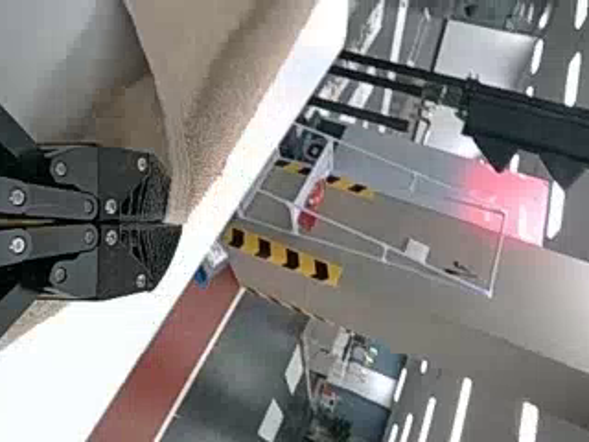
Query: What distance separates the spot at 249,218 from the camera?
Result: It's roughly 251.8 cm from the lens.
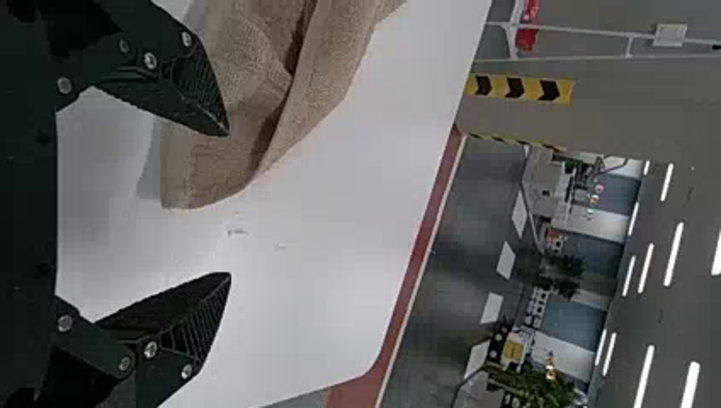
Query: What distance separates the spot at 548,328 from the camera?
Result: It's roughly 1288.0 cm from the lens.
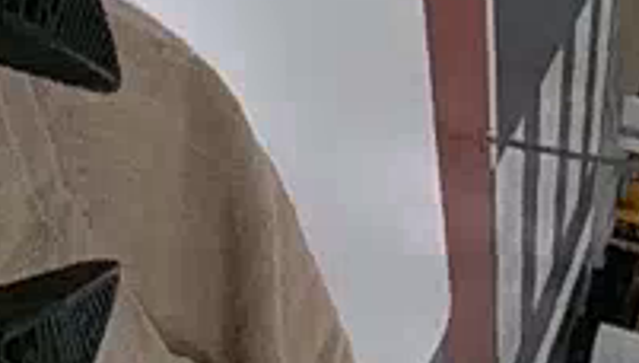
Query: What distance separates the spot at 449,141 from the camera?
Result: It's roughly 324.4 cm from the lens.
